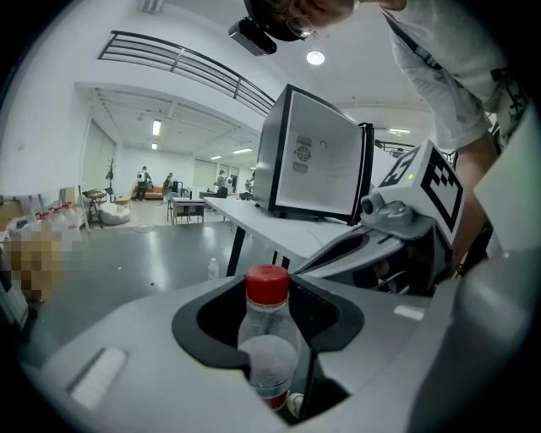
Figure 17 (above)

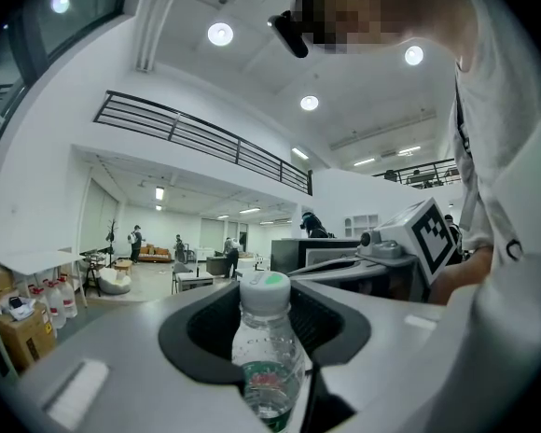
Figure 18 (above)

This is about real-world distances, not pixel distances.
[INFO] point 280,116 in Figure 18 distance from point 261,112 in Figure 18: 0.94 meters
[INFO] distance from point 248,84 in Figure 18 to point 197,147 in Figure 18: 2.59 meters
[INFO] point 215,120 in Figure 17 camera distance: 2.78 meters
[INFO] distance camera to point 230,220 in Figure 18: 6.92 meters
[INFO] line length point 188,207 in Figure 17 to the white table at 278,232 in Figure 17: 2.77 meters
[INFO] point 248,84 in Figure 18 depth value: 3.11 meters
